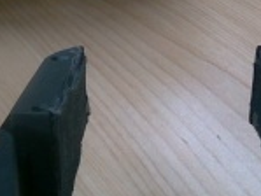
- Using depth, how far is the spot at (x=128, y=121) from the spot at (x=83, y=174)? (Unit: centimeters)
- 3.7 centimetres
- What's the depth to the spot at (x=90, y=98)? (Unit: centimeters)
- 22.9 centimetres
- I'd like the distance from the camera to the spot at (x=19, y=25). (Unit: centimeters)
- 27.6 centimetres
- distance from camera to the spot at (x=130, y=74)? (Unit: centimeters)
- 23.1 centimetres
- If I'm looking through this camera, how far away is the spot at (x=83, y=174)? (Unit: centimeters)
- 20.8 centimetres
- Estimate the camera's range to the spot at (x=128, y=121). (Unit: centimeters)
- 21.6 centimetres
